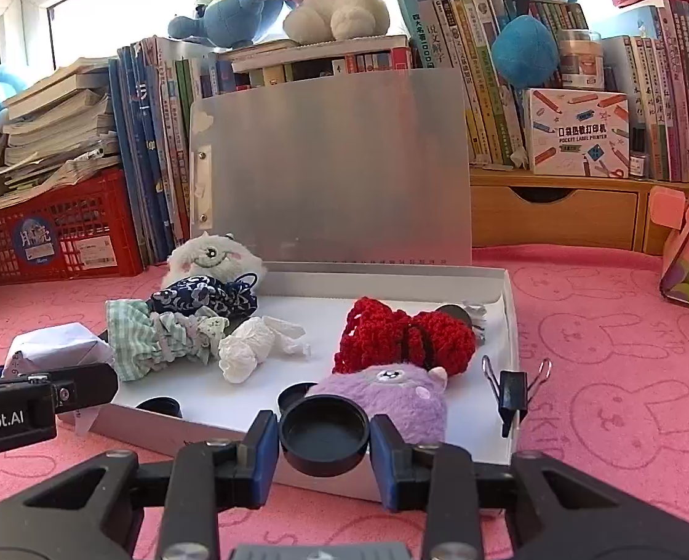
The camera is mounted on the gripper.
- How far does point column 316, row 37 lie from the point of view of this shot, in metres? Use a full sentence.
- The distance between the lens and point column 316, row 37 is 0.501 metres.
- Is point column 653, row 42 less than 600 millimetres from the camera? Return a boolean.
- True
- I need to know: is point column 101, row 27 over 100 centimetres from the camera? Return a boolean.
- False
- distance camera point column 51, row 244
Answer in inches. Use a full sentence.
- Relative to the camera, point column 51, row 244 sits at a depth of 22.4 inches.
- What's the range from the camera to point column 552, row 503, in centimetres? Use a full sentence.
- From the viewpoint of this photo, point column 552, row 503 is 6.6 centimetres away.
